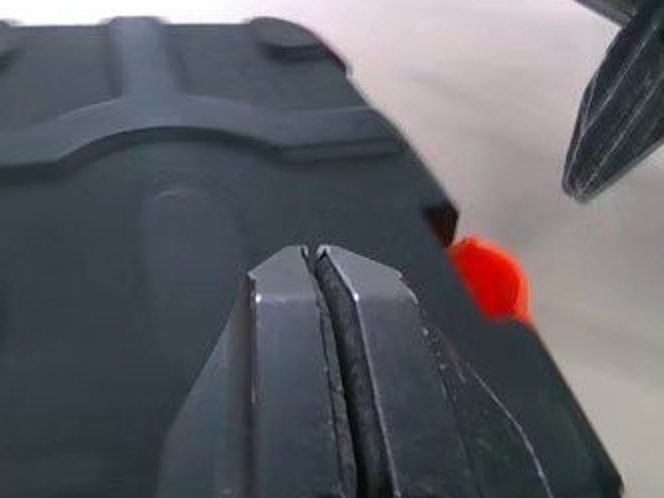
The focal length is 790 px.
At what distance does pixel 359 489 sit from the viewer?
0.202ft

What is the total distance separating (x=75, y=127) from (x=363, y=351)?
0.464 feet

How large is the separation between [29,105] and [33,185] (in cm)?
3.6

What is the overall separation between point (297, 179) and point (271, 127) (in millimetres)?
21

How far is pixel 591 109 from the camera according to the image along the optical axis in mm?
249

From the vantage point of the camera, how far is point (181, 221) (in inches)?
6.50

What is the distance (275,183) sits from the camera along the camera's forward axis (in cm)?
17.8

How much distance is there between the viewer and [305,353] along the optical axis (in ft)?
0.225

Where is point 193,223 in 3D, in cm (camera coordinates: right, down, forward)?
(-2.9, -0.6, 16.5)

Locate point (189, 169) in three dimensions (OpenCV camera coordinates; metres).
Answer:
(-0.033, -0.019, 0.180)

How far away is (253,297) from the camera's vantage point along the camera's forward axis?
77mm

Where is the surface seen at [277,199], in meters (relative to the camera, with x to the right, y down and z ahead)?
(-0.012, -0.011, 0.174)

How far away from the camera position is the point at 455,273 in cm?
17.1

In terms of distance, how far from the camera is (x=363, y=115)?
0.208 m

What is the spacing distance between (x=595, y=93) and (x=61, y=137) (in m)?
0.161

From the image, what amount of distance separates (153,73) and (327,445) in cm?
17.9

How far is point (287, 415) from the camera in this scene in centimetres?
6.3
